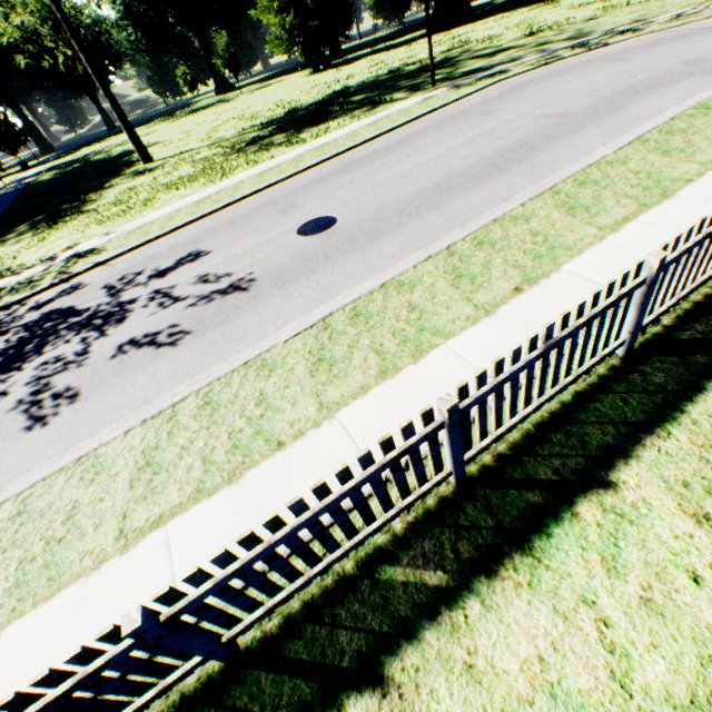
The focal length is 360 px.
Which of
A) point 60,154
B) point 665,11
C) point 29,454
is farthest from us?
point 60,154

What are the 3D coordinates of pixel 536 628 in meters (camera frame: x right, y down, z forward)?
(1.35, 2.03, 2.66)

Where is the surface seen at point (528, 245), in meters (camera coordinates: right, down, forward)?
(2.92, -1.87, 6.00)

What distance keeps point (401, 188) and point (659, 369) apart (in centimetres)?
764

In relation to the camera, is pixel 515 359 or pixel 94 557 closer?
pixel 515 359

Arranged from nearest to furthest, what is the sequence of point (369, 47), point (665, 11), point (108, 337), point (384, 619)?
point (384, 619) → point (108, 337) → point (665, 11) → point (369, 47)

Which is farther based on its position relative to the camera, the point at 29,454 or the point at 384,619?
the point at 29,454

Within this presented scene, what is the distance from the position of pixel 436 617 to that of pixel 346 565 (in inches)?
34.4

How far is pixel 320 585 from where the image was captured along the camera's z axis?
128 inches

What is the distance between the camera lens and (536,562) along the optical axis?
2947mm

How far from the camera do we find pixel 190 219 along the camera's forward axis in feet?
40.2

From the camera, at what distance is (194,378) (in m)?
5.97

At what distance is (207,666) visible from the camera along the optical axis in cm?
301

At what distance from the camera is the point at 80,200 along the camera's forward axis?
21.4 metres

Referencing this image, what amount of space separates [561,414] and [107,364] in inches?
307

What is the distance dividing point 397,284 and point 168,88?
98.9 meters

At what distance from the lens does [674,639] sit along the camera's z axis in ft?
8.00

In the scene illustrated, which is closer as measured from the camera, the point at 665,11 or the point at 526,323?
the point at 526,323

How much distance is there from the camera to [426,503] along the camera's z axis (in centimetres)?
352

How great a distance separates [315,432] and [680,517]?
350 centimetres

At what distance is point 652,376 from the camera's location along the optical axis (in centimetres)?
385

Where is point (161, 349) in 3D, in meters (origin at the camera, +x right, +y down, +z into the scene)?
(-3.75, -0.12, 6.88)

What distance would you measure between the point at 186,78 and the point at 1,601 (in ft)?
236
